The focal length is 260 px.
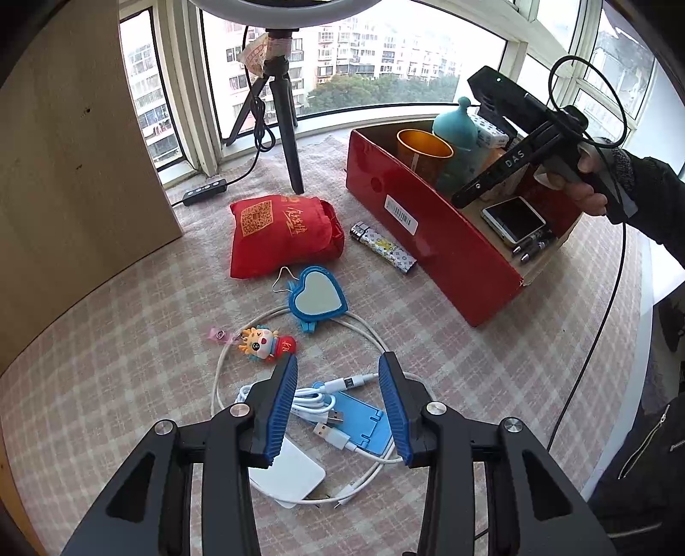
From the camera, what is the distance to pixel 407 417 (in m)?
0.074

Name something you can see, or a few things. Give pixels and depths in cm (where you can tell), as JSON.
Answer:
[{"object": "red pouch", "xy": [278, 231], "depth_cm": 24.4}, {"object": "white charger", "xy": [287, 475], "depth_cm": 15.4}, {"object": "red box", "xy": [433, 240], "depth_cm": 24.4}, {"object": "teal bottle", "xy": [456, 128], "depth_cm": 27.0}, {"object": "tripod", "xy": [283, 116], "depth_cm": 27.0}, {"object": "wooden panel", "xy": [64, 171]}]

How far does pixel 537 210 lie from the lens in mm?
357

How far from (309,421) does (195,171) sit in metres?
0.396

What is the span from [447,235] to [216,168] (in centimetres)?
36.0

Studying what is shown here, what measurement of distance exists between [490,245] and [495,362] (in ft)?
0.409

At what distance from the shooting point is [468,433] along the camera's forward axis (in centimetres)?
6.2

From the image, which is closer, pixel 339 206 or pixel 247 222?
pixel 247 222

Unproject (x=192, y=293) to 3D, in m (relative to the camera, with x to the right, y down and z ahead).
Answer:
(-0.156, 0.004, 0.252)

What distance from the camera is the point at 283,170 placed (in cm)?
36.0

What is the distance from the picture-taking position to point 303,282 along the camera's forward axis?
0.235 metres

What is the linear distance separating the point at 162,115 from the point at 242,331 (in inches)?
14.22

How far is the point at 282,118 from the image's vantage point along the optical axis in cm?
27.1

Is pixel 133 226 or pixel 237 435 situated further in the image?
pixel 133 226

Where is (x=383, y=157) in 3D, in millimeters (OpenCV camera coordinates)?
(47, -138, 247)

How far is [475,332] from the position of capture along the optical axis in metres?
0.246

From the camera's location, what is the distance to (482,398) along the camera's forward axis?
210 millimetres

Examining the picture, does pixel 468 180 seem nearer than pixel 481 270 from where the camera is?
No
